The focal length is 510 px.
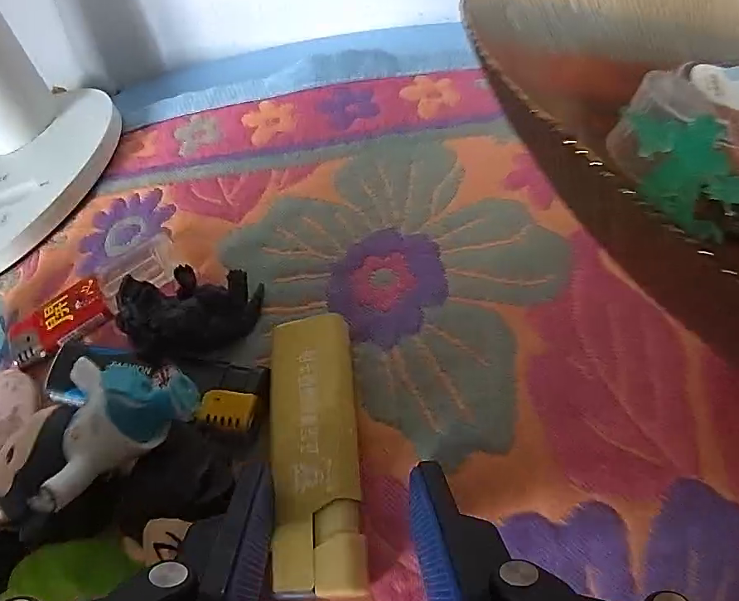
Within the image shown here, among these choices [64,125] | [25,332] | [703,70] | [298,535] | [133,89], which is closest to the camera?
[298,535]

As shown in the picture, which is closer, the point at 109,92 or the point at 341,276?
the point at 341,276

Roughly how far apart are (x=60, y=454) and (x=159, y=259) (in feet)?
0.300

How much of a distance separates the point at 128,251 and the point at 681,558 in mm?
212

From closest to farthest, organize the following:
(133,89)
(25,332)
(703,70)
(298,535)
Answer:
(298,535), (25,332), (703,70), (133,89)

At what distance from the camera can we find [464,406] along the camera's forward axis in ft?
0.450

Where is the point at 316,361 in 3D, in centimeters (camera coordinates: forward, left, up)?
(14.0, 1.4, -1.7)

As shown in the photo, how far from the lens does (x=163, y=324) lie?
0.481 feet

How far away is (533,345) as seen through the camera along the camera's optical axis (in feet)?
0.479

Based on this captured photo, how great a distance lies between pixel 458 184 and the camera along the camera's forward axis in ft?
0.624

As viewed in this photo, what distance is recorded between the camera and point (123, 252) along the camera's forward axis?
0.621 ft

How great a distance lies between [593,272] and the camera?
0.159 metres

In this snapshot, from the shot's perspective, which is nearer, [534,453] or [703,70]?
[534,453]

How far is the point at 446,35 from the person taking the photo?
278mm

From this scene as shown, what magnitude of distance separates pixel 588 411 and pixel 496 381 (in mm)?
28

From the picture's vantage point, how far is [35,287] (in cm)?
19.0

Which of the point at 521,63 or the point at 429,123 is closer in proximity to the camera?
the point at 521,63

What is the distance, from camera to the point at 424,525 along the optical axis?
0.097 metres

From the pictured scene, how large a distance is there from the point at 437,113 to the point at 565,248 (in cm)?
8.9

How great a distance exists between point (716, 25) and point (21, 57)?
385mm

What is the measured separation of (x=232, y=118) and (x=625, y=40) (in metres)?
0.200

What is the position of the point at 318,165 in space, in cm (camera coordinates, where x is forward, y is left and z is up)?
(20.6, 2.0, 5.6)

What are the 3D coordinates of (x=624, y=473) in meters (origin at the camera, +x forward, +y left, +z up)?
(0.119, -0.069, -0.044)
